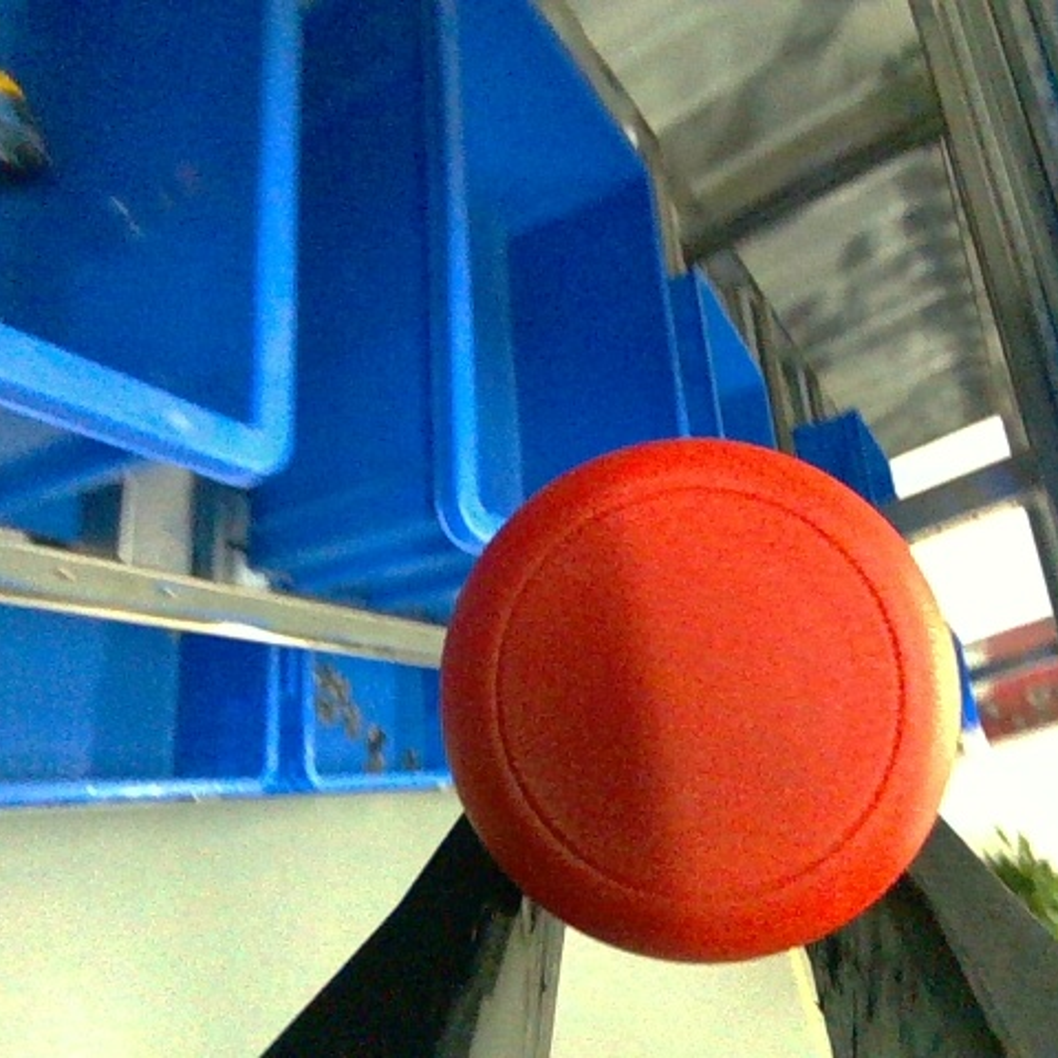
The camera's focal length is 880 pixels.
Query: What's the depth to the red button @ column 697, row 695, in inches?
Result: It's roughly 2.5 inches from the lens.
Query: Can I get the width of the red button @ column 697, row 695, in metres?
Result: It measures about 0.038 metres.
